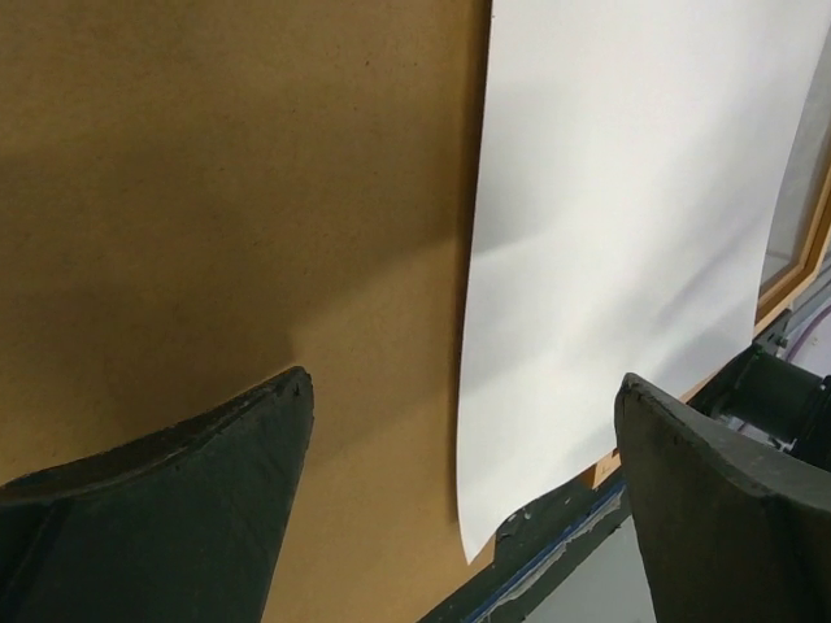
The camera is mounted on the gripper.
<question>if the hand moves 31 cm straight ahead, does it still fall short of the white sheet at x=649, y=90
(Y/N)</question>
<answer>N</answer>
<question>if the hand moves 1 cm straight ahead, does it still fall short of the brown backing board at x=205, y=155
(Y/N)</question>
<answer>Y</answer>
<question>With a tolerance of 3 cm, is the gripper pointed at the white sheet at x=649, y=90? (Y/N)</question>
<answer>N</answer>
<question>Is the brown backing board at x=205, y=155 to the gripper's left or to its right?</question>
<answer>left</answer>
